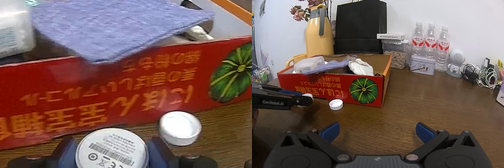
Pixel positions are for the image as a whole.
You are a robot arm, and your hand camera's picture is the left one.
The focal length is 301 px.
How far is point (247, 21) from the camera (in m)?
0.26
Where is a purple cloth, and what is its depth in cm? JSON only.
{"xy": [115, 25], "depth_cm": 19.2}
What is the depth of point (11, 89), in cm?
16.7
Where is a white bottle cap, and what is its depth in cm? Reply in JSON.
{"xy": [179, 129], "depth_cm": 21.3}
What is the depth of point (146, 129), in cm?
22.3
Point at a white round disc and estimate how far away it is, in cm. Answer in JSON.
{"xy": [111, 160], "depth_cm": 13.4}
